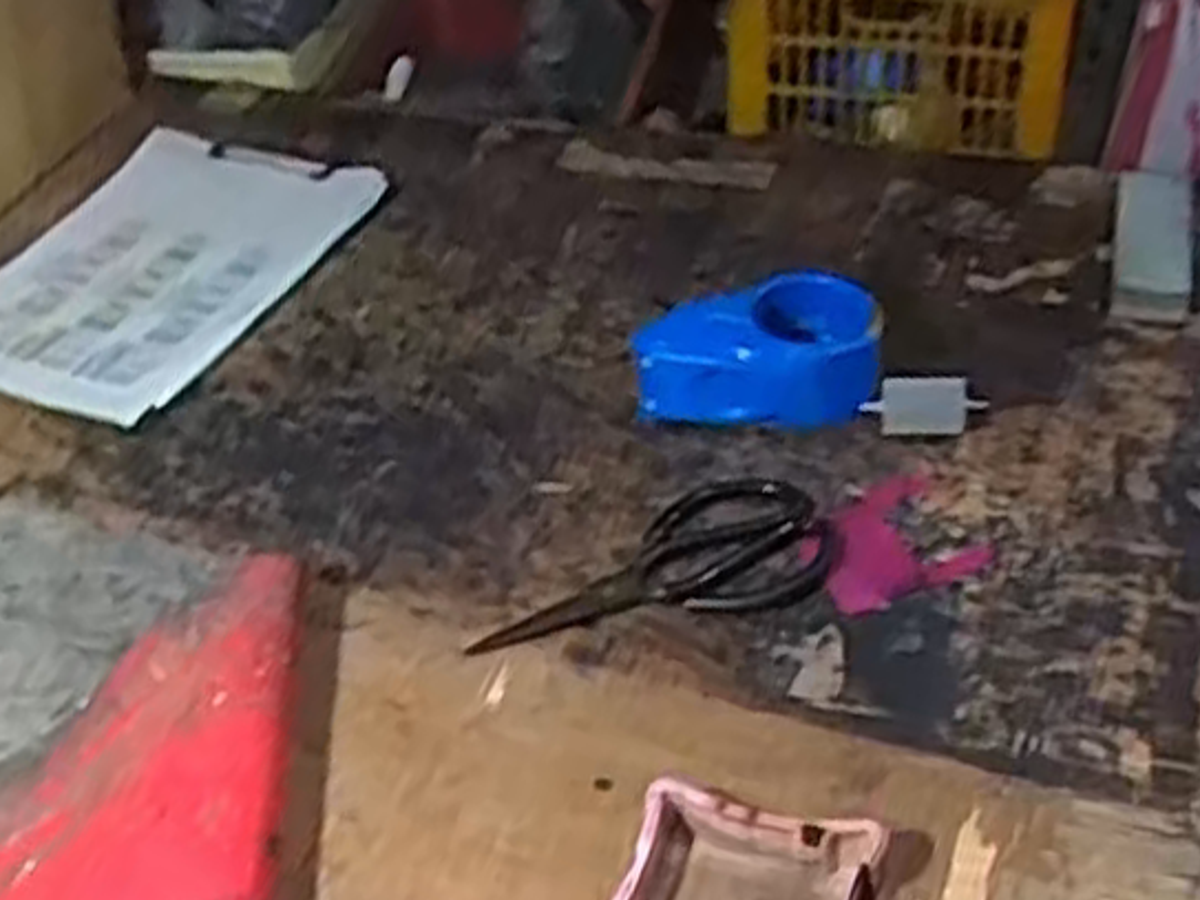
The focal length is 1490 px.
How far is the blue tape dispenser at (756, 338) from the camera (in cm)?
97.6
